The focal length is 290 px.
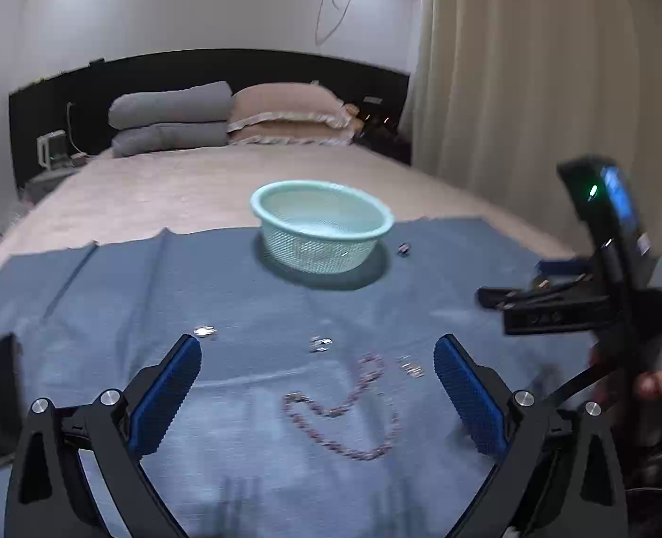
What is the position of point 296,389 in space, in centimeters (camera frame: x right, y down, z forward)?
(-2.9, 10.5, 23.5)

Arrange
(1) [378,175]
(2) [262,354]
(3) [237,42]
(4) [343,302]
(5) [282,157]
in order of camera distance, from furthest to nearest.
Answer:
(3) [237,42]
(5) [282,157]
(1) [378,175]
(4) [343,302]
(2) [262,354]

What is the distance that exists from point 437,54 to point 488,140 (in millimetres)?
679

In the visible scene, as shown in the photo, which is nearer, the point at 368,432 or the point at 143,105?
the point at 368,432

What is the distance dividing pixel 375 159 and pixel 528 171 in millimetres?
752

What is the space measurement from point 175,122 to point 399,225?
1195 millimetres

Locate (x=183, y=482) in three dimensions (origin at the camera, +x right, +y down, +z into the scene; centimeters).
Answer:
(-10.3, 15.6, 14.5)

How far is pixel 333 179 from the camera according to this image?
0.83 meters

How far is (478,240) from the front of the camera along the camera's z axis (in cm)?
56.3

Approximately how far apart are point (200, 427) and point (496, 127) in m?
1.60

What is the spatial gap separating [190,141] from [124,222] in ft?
2.98

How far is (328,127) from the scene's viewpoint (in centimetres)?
144.1

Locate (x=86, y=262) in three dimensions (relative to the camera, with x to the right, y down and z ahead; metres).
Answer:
(-0.383, -0.005, 0.333)

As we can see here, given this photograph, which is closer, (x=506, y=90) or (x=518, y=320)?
(x=518, y=320)

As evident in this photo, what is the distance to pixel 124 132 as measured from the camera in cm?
101.9

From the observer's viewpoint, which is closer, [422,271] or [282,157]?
[422,271]

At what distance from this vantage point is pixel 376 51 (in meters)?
1.68

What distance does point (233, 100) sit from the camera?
4.256ft

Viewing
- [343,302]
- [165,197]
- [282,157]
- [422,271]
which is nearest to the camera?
[343,302]

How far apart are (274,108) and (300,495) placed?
153.9 cm

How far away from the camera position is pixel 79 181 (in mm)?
703

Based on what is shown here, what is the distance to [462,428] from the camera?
213 mm

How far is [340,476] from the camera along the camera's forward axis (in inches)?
6.86
